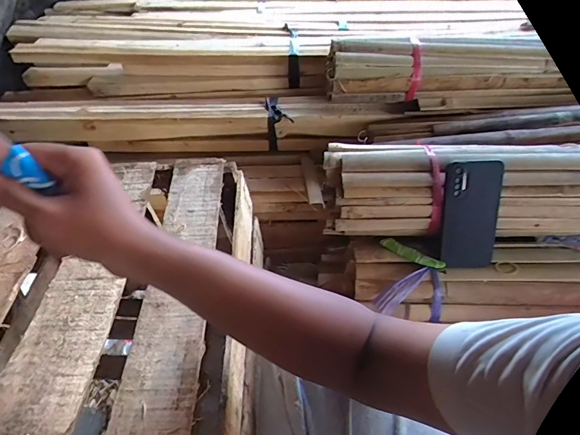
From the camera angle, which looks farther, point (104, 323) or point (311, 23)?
point (311, 23)

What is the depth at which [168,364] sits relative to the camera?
1.285 ft

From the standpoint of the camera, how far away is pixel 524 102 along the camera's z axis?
797mm

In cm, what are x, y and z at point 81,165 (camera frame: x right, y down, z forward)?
(-15.6, -3.9, 28.7)

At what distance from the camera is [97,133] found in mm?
849

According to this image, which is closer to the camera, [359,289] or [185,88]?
[359,289]

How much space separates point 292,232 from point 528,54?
2.015 ft

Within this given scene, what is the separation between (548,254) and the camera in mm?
592

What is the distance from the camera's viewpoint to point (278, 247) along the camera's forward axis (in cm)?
86.2

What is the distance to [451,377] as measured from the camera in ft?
0.97

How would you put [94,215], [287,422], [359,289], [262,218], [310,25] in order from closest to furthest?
[94,215], [287,422], [359,289], [262,218], [310,25]

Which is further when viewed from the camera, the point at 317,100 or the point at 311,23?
the point at 311,23

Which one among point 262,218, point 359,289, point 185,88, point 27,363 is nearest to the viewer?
point 27,363

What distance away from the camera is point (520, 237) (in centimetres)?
61.2

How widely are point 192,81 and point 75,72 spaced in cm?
29.3

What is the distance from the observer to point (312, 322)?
36.2 centimetres

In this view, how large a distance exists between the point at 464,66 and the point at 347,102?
24.5cm

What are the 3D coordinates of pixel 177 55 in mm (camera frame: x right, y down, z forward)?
(-278, -400, 945)

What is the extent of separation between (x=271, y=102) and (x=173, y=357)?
63.1 centimetres

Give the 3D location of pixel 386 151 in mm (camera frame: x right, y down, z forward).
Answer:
(151, -103, 598)

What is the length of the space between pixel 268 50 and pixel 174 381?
0.78m

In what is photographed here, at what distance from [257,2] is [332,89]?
74.5 centimetres

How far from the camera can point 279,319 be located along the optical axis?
34.8cm
